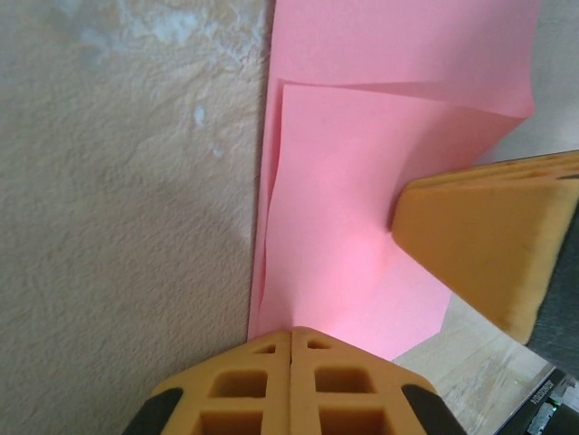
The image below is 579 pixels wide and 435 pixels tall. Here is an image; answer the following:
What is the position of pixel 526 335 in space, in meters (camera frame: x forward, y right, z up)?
(0.072, 0.050, -0.025)

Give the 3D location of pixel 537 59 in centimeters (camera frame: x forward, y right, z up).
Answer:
(12.1, 8.7, 5.4)

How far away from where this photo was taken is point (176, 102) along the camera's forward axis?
0.185 ft

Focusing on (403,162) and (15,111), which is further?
(403,162)

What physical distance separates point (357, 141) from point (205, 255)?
4.3 cm

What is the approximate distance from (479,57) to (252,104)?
75 millimetres

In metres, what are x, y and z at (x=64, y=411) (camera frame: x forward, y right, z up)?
(0.063, -0.040, -0.036)

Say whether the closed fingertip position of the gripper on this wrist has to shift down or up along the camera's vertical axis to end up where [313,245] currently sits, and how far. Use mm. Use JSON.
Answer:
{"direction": "up", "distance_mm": 27}

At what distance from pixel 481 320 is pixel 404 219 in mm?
125

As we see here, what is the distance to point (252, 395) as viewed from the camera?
7.3cm

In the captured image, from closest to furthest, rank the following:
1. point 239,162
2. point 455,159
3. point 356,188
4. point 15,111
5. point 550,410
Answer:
point 15,111, point 239,162, point 356,188, point 455,159, point 550,410

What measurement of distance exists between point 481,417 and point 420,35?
28.9 centimetres

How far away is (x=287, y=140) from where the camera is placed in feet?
0.232

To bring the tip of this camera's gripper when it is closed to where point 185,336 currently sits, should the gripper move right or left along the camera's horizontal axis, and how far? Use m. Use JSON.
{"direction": "left", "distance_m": 0.022}

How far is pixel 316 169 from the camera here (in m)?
0.078

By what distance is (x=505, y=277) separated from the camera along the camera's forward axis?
74mm

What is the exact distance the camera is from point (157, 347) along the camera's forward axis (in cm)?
7.1

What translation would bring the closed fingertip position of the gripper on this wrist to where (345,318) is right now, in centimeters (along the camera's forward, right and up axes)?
(1.0, 1.7, 0.4)

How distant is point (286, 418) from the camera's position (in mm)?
55

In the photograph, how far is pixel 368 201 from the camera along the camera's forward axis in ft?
0.301

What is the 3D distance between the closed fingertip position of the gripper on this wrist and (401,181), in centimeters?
5.4

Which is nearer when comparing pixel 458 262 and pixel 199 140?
pixel 199 140

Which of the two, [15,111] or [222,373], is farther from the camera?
[222,373]

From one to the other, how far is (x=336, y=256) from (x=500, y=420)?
0.333 metres

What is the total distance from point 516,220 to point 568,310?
0.065ft

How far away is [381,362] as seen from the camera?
0.071m

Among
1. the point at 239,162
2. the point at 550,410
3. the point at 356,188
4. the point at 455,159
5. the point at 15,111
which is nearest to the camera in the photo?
the point at 15,111
